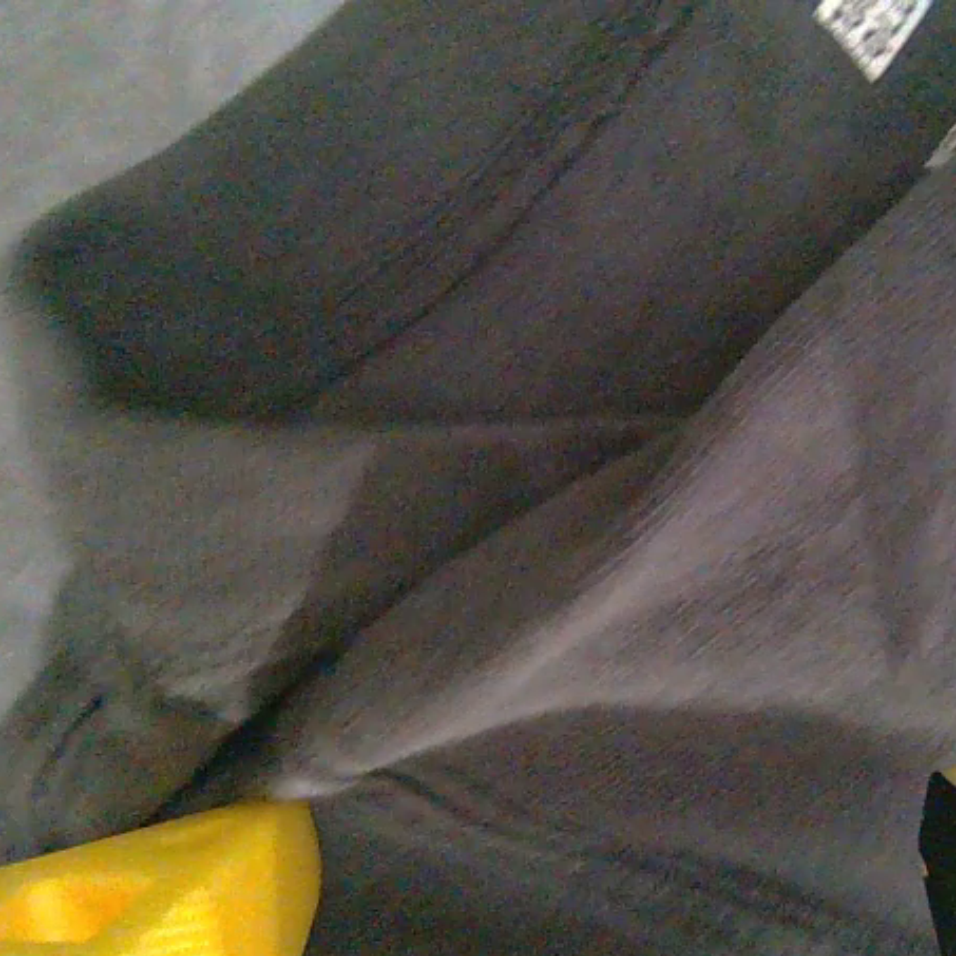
Tell me whether the jaws would still fall short of the white label located at [870, 51] once pushed 70 millimeters along their axis. Yes or no?
Answer:
no
Align with the white label located at [870, 51]: left or right?
Answer:
right
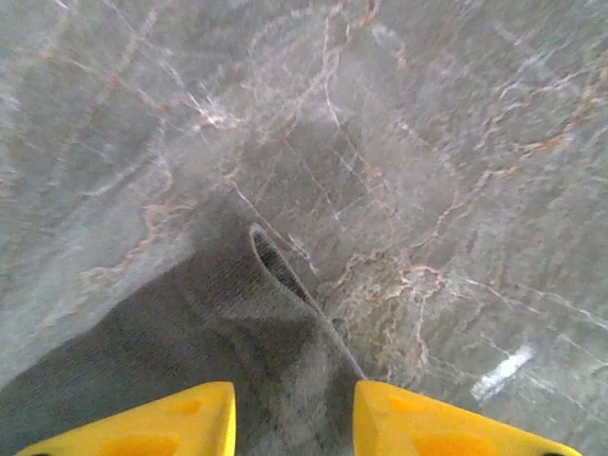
Align with the cloth located at [233, 316]: left or right?
Answer:
left
